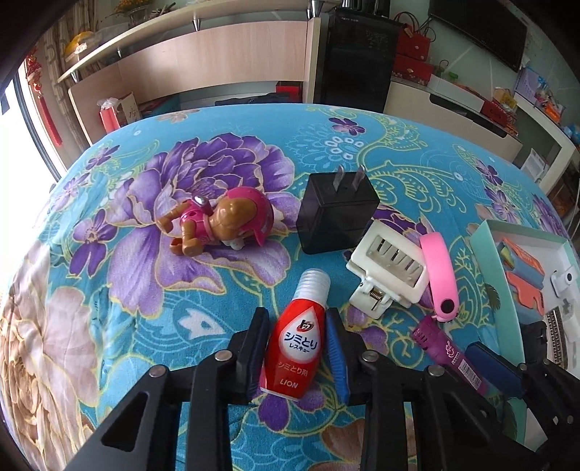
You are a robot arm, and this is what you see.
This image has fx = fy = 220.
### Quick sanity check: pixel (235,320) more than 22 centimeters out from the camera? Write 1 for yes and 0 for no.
0

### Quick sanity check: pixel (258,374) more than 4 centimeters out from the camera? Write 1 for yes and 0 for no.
1

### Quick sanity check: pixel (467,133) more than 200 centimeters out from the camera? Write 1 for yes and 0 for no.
0

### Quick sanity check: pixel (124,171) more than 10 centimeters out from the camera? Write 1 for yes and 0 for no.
1

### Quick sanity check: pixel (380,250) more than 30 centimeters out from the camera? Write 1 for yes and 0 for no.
0

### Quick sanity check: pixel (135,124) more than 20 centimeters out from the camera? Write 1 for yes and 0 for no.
1

